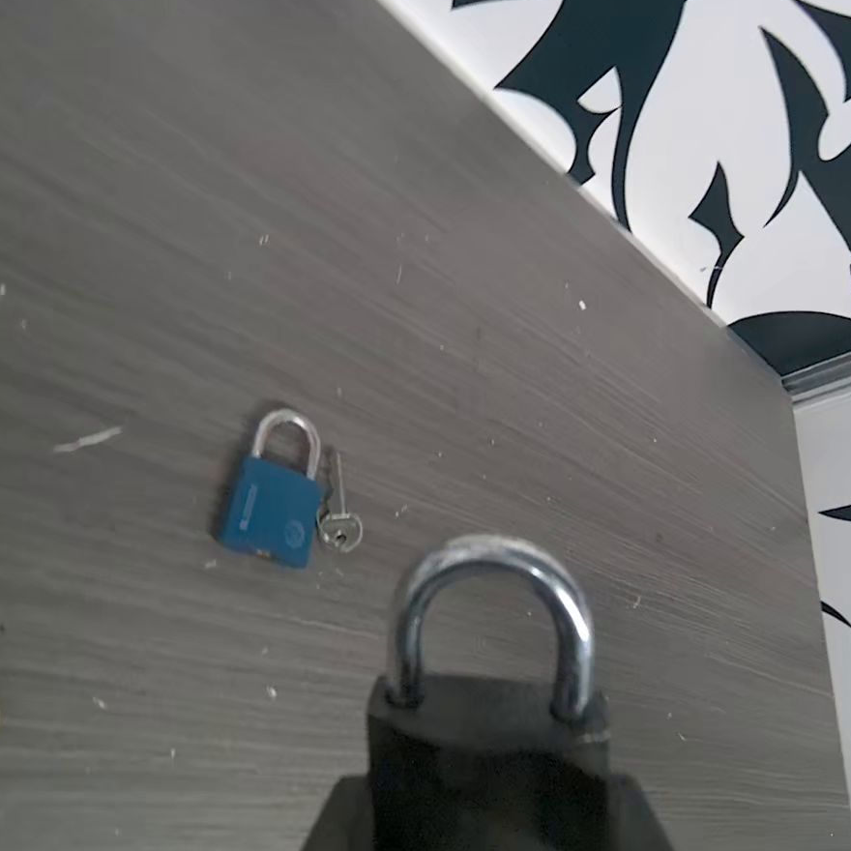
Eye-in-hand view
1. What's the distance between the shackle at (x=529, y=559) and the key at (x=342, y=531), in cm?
23.0 centimeters
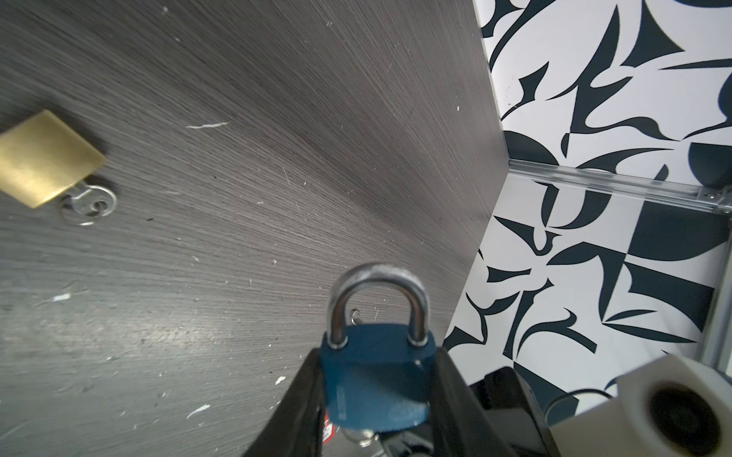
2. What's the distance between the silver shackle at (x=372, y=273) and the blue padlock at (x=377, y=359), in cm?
2.8 centimeters
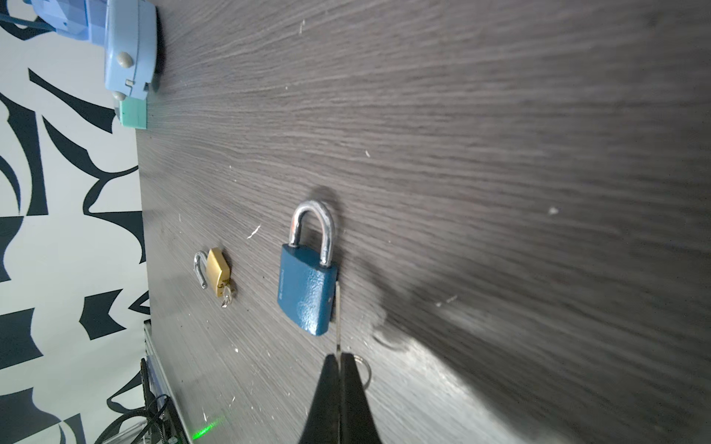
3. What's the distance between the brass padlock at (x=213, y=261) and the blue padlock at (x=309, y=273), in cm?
13.6 centimeters
